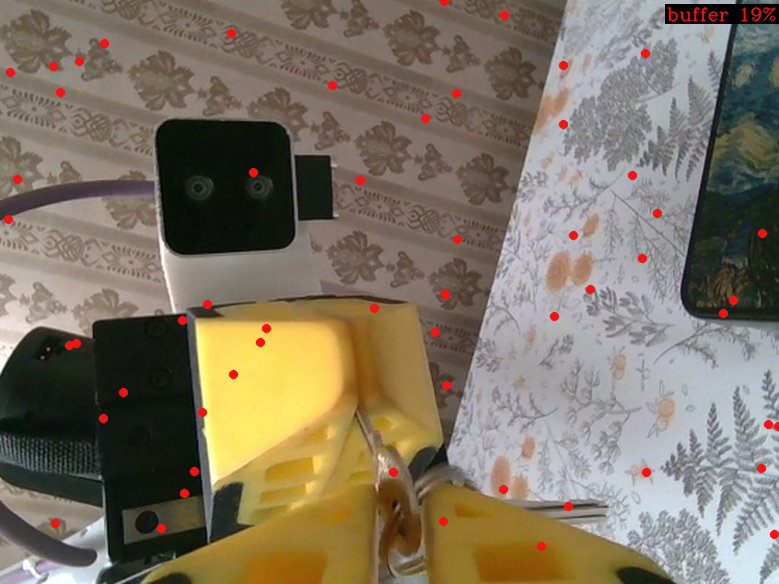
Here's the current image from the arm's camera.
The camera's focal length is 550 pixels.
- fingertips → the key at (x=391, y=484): 0.7 centimetres
